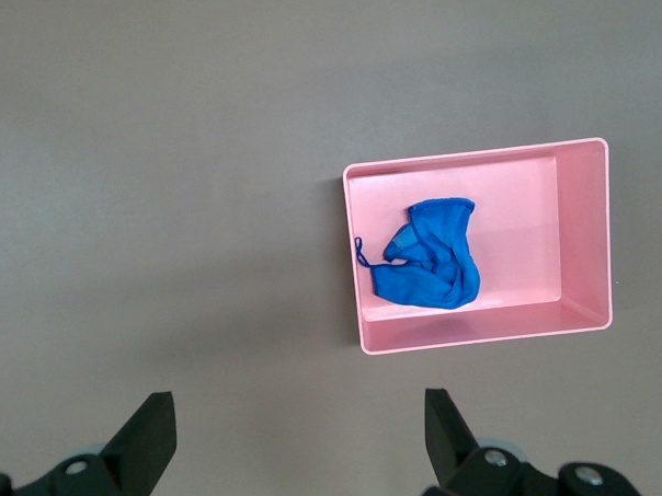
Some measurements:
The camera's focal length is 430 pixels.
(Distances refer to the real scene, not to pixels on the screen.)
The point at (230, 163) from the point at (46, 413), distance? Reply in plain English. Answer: Straight-line distance, the point at (230, 163) to the point at (46, 413): 49.4 centimetres.
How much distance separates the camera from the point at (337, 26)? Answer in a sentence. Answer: The point at (337, 26) sits 58.1 centimetres from the camera.
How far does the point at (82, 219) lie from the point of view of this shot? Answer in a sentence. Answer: The z-distance from the camera to the point at (82, 219) is 62.0 centimetres.
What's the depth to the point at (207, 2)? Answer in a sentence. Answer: From the look of it, the point at (207, 2) is 57.6 centimetres from the camera.
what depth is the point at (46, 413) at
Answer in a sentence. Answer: Relative to the camera, the point at (46, 413) sits at a depth of 66.5 centimetres.
